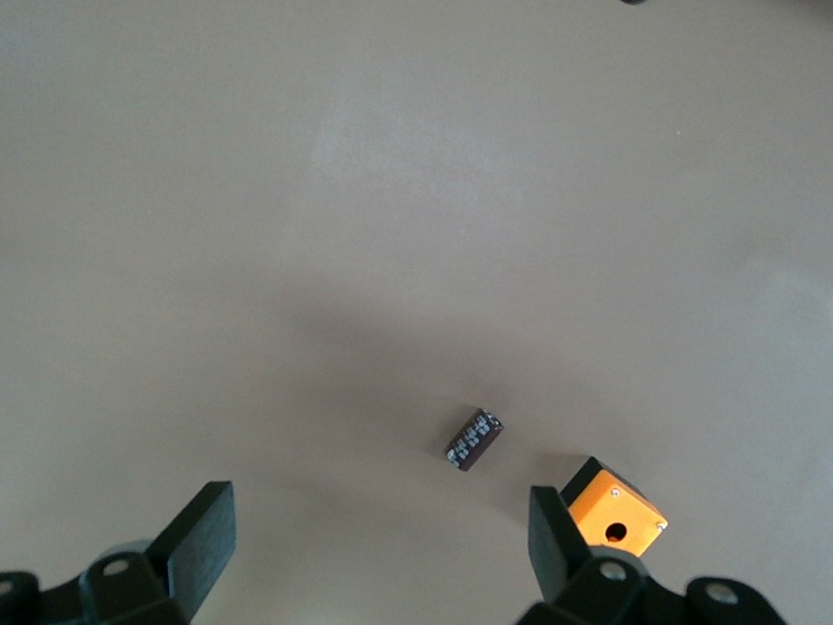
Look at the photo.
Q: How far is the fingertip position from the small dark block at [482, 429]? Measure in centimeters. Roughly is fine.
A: 36 centimeters.
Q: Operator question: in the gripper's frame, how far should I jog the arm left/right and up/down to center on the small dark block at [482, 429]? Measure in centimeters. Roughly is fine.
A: Right: 8 centimeters, then down: 10 centimeters.
